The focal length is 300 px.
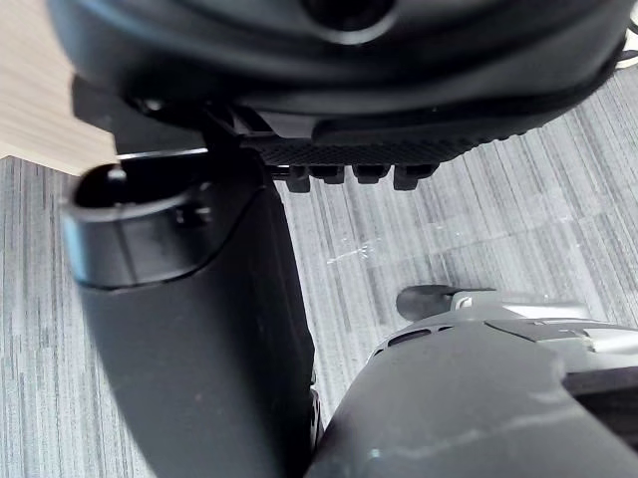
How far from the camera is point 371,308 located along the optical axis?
1.977ft

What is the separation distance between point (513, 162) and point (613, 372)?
1.980 ft

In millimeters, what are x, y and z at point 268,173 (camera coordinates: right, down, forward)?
(-12, -15, 64)

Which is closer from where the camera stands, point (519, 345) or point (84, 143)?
point (519, 345)

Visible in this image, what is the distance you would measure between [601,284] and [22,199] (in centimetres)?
149.3

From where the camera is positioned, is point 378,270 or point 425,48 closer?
point 425,48

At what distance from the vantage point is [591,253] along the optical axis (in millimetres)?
518

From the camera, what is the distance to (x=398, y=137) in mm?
65

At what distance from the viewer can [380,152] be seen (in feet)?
0.24

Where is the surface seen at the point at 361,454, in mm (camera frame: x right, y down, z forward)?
(7, 42, 61)

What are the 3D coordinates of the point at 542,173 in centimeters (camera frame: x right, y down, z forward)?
(40.2, -13.5, 55.6)

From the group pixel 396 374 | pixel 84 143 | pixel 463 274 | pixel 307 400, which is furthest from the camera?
pixel 463 274

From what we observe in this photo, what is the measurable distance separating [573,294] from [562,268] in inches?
1.83

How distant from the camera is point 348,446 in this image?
6.3 cm

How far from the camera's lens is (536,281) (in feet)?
1.76

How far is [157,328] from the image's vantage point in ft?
0.17

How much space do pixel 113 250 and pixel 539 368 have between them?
0.09 meters

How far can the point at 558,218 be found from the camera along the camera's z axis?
0.54 m

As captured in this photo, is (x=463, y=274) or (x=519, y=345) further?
(x=463, y=274)

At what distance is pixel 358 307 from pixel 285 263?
0.56 metres

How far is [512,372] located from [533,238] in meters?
0.58

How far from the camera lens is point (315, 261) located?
65.0 cm

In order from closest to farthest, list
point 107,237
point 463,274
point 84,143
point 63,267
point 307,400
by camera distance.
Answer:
point 107,237, point 307,400, point 84,143, point 463,274, point 63,267
